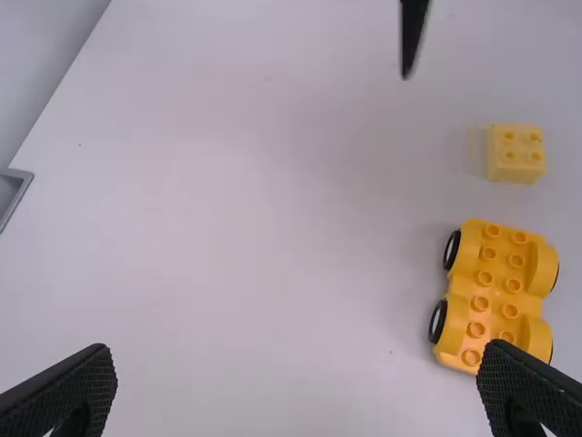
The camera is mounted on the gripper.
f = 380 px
[request] Can you tell me which is farther away, the yellow car at (491, 289) or the yellow block at (516, 155)? Answer in JSON.
[reply] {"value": "yellow block"}
[request] How far is the point at (162, 153) from me, looking through this camera (centimeters)? Answer in JSON.
[reply] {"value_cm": 32.7}
[request] How far apart, point to point, are the yellow block at (516, 155) and the yellow car at (491, 289) (centimeters)? Answer in JSON.
[reply] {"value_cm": 10.2}
[request] Which is nearest the camera out of the point at (12, 144) and the point at (390, 181)? Answer in JSON.
[reply] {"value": "point at (390, 181)"}
[request] For this image, determine the depth of the point at (186, 195). In centimeters, please. Answer in JSON.
[reply] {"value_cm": 30.6}
[request] How far is the point at (386, 154) from me, looking through this camera (centimeters)? Answer in JSON.
[reply] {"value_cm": 30.0}
[request] Determine the distance from the point at (12, 144) to the point at (186, 195). In centimeters, please. Answer in JSON.
[reply] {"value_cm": 20.0}
